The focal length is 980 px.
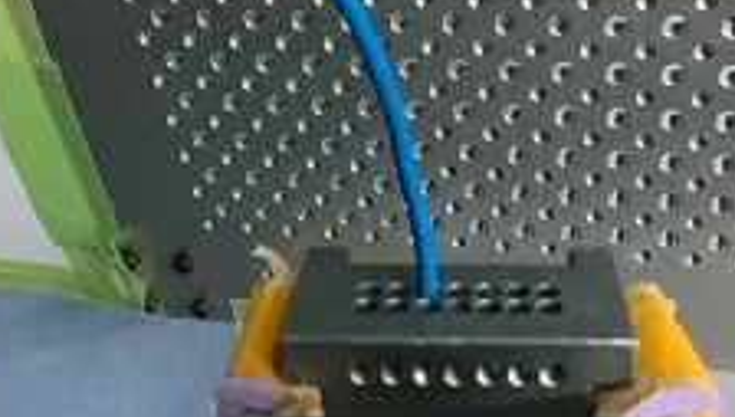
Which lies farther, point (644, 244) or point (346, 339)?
point (644, 244)

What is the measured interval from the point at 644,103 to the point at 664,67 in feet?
0.060

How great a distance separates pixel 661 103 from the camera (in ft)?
1.177

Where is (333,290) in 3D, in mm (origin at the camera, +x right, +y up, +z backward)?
(-4, -10, -124)

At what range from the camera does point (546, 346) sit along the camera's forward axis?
4.51 inches

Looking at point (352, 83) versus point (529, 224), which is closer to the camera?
point (352, 83)

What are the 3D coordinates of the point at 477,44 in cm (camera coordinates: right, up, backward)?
(4.1, 6.2, -36.7)

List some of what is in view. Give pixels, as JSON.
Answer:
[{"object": "grey perforated connector block", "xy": [454, 303]}]

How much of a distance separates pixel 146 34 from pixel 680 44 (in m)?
0.214

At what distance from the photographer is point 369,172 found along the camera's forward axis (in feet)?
1.385

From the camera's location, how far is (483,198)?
16.27 inches

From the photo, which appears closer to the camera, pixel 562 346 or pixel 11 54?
pixel 562 346

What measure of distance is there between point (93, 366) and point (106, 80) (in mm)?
254

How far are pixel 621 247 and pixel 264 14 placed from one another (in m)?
0.175

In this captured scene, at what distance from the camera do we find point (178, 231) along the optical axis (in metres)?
0.482

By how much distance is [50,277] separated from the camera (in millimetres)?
546

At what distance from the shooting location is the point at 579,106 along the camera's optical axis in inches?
14.56

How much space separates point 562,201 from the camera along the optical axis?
15.87 inches
